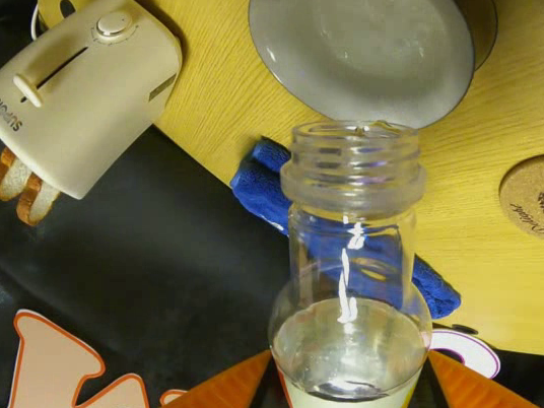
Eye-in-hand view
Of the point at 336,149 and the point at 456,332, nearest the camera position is the point at 336,149.
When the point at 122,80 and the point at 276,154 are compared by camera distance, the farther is the point at 276,154.
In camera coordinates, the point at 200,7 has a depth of 21 cm.
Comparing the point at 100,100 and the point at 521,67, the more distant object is the point at 100,100.
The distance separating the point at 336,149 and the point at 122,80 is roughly 22 cm.
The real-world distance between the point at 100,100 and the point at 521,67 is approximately 27 cm.
